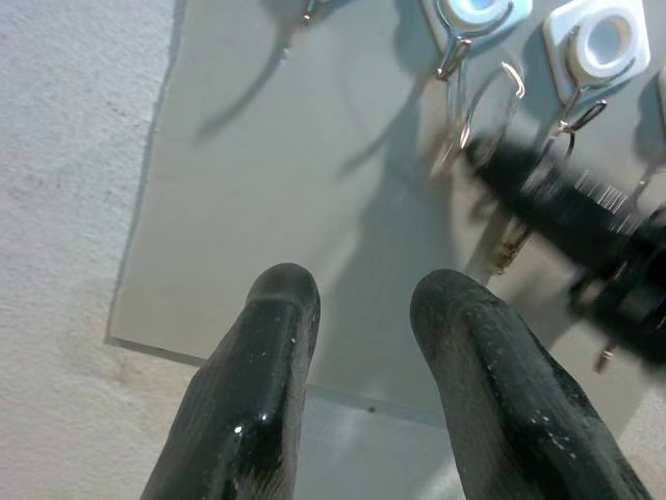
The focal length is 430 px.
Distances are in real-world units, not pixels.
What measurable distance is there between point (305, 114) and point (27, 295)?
0.497 feet

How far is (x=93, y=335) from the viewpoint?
0.203 m

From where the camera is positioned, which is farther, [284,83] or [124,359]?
[124,359]

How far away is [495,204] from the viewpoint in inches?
8.03

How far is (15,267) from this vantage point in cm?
19.0

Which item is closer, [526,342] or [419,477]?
[526,342]

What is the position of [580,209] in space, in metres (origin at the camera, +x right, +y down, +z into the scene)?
(0.092, -0.015, 0.160)

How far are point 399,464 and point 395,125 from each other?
18.8 cm

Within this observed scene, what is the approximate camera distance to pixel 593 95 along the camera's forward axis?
0.189 metres

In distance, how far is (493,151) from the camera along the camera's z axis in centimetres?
18.8

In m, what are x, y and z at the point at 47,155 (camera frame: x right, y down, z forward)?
(-0.122, -0.040, 0.178)

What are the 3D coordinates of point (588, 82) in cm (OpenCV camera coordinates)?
(11.2, -7.4, 18.7)

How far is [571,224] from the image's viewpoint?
0.532ft

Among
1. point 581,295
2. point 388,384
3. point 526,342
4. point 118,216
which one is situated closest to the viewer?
point 526,342

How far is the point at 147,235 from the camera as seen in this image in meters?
0.191

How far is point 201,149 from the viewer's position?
18.3 cm

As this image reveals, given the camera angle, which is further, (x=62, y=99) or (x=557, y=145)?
(x=557, y=145)

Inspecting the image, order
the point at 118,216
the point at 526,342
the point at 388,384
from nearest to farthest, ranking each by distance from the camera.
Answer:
the point at 526,342, the point at 118,216, the point at 388,384

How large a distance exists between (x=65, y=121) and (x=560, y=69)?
213 millimetres

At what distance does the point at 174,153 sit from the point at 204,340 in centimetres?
9.0

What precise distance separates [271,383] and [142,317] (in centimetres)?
16.5

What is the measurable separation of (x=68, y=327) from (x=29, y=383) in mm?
37

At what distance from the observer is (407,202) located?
19.9 centimetres
